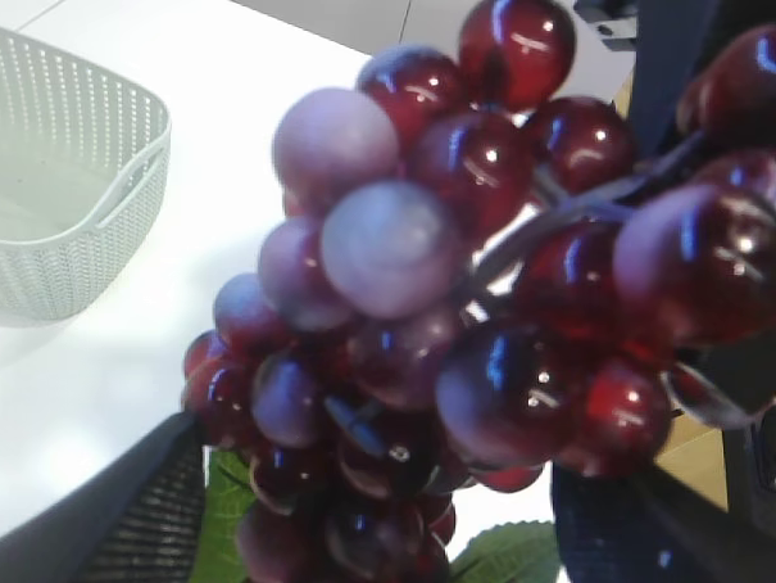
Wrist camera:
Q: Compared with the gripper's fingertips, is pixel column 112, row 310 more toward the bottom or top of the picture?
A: top
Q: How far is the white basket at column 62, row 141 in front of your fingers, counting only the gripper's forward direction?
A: 36.4 centimetres
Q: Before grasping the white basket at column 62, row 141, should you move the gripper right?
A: no
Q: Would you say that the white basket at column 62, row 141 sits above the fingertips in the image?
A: yes
